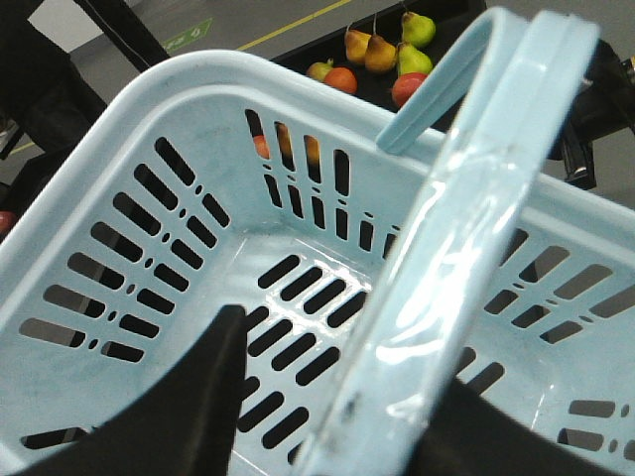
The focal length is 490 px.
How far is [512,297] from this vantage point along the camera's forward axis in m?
0.29

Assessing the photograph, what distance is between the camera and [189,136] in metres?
0.26

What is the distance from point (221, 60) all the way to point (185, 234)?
146 mm

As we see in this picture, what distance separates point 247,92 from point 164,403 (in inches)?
6.76

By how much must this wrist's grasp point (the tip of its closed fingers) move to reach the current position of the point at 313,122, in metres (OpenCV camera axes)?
(0.004, -0.072, 0.099)

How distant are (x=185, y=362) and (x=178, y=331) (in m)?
0.27

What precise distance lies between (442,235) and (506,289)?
21.1cm

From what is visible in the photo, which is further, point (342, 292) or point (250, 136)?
point (342, 292)

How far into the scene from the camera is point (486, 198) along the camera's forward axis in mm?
86

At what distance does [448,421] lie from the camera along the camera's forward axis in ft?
0.23

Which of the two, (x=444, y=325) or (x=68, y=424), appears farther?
(x=68, y=424)

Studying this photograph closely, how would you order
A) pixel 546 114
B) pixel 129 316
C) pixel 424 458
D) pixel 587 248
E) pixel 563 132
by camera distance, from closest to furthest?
pixel 424 458 < pixel 546 114 < pixel 587 248 < pixel 129 316 < pixel 563 132

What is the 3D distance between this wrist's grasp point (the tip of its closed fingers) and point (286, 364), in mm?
261

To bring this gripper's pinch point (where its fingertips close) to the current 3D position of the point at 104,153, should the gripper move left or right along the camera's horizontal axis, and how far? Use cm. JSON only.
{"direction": "left", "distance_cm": 9.2}

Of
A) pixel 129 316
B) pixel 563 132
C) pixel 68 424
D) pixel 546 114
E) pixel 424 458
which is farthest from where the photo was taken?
pixel 563 132

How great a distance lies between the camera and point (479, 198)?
86 mm

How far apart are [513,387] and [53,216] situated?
0.27 metres

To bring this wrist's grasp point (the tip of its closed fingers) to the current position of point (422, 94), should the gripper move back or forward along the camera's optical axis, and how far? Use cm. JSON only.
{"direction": "forward", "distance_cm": 4.1}

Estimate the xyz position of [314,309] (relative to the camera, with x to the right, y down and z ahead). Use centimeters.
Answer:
(0.7, 6.4, 33.7)

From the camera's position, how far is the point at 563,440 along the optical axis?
0.28 metres

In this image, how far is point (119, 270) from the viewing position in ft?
0.97

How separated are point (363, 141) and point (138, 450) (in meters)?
0.17

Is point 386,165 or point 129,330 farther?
point 129,330

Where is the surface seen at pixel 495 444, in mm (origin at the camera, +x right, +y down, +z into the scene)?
(26, 30, 66)

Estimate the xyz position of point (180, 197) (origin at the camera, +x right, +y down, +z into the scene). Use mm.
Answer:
(-78, -12, 311)

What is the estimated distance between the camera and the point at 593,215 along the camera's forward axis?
19.4 centimetres

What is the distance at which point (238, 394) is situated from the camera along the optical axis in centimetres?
9.4
